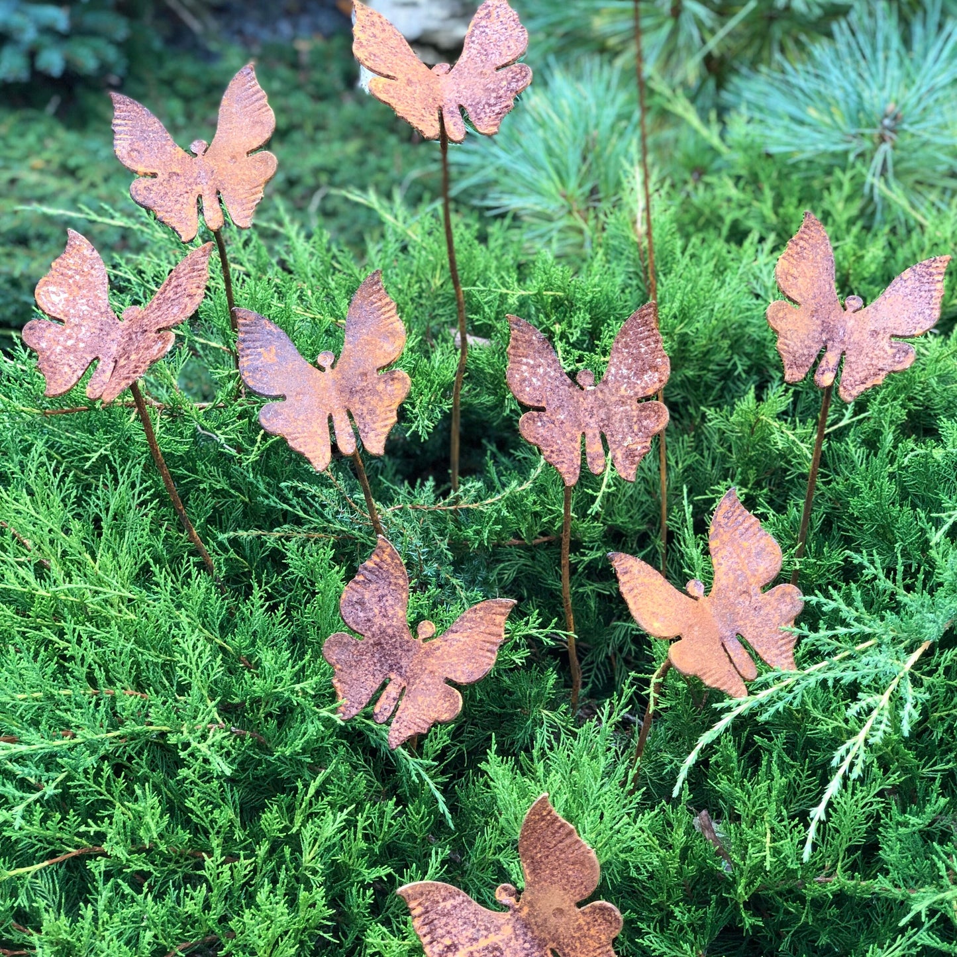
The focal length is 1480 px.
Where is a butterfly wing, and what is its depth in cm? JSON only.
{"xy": [744, 587], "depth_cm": 81.8}
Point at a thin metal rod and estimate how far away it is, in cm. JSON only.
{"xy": [459, 301], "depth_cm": 93.8}
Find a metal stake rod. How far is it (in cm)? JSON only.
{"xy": [812, 481], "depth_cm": 87.1}
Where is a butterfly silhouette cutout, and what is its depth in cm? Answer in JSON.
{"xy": [722, 604], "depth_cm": 81.2}
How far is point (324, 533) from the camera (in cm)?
95.2
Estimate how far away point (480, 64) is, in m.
0.881
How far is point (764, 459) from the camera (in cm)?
101.8
